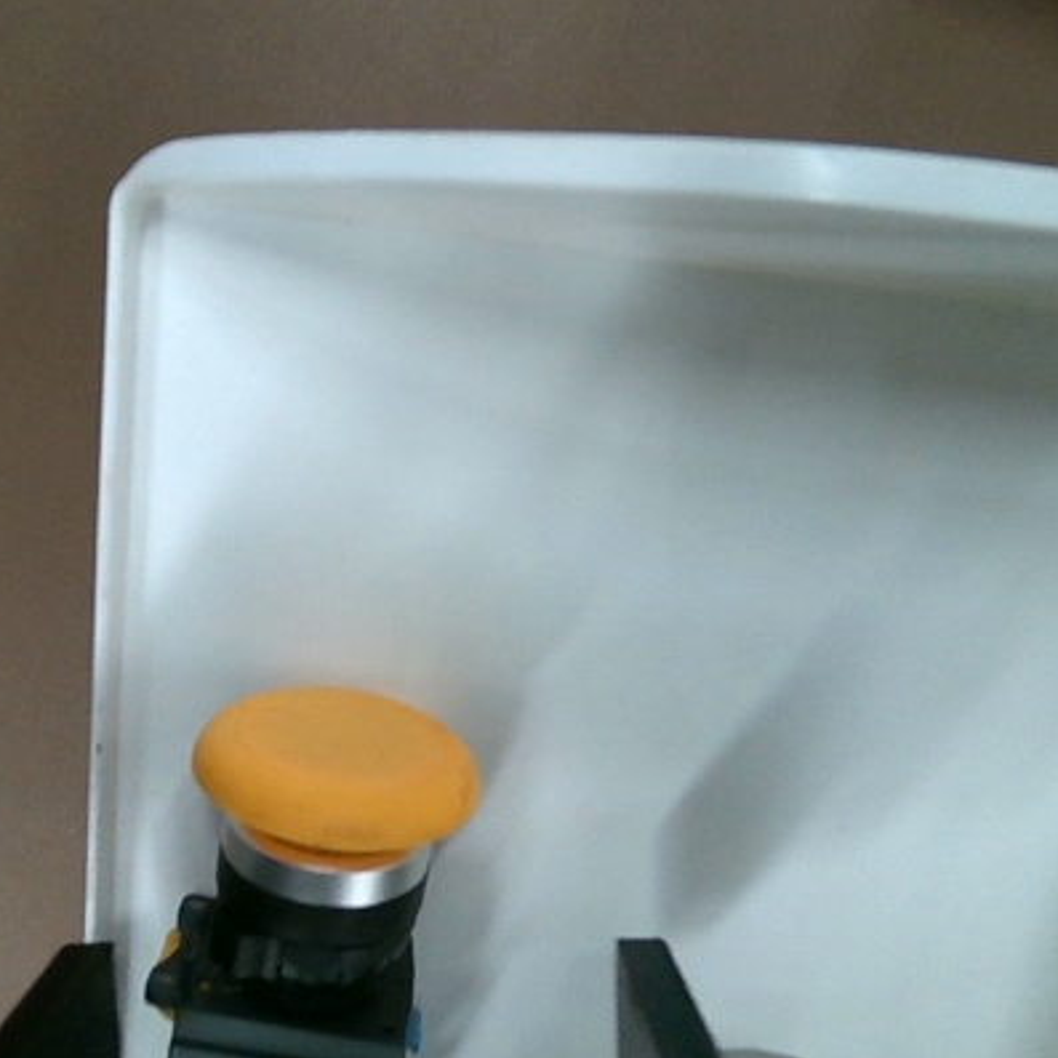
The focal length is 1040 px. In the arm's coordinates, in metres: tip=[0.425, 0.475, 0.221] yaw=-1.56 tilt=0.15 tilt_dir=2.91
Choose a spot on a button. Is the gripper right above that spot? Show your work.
Button: at (313, 944)
Spot straight below the gripper: (365, 973)
Offset right in the image ≈ -0.004 m
Offset up in the image ≈ 0.020 m
Image right, in the arm's axes = (cos(yaw), sin(yaw)) = (cos(-1.56), sin(-1.56)) = (0.011, -1.000)
Image up, in the arm's axes = (-sin(yaw), cos(yaw)) = (1.000, 0.011)
Move = offset right × image right + offset up × image up = -0.004 × (0.011, -1.000) + 0.020 × (1.000, 0.011) = (0.020, 0.004) m
Target = tip + move = (0.425, 0.475) + (0.020, 0.004) = (0.445, 0.479) m
Length of the move = √(0.020² + 0.004²) = 0.02040 m
Lined up (within 0.02 m)? 0.02040 ≥ 0.02, so no
